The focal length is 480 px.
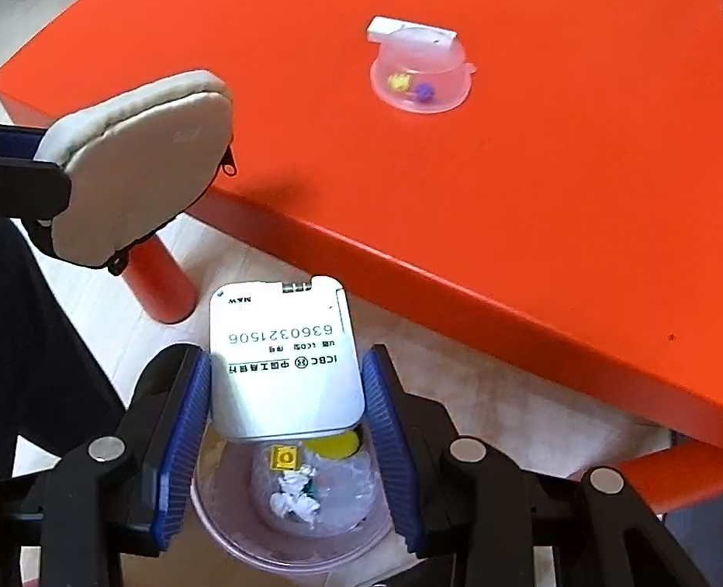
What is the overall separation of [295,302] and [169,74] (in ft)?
0.77

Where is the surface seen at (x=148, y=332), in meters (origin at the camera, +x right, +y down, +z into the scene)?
(-0.334, 0.067, 0.702)

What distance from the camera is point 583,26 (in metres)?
0.31

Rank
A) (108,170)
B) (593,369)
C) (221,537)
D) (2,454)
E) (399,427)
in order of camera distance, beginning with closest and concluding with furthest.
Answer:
(399,427), (108,170), (593,369), (2,454), (221,537)

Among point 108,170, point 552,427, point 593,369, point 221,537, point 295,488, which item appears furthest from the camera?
point 552,427

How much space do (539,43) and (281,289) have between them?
281 millimetres

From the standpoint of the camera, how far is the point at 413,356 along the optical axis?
692 mm

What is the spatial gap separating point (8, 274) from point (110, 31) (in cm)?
21.9

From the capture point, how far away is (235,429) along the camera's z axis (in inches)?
4.58

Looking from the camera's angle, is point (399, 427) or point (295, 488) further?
point (295, 488)

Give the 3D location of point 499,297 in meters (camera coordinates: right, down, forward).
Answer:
(0.061, 0.003, 0.205)

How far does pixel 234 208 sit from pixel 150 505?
0.19m

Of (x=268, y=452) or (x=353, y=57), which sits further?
(x=268, y=452)

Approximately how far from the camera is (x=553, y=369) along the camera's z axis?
0.22m

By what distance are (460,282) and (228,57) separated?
0.21 meters

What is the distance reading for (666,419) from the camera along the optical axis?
0.21 meters

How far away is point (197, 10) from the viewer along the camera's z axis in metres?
0.32

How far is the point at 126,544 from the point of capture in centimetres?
6.6

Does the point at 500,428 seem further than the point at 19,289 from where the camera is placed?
Yes

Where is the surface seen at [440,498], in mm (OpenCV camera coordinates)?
(15, 36, 79)

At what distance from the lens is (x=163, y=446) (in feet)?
0.26

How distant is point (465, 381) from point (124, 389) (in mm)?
509

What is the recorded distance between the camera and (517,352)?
0.22 metres
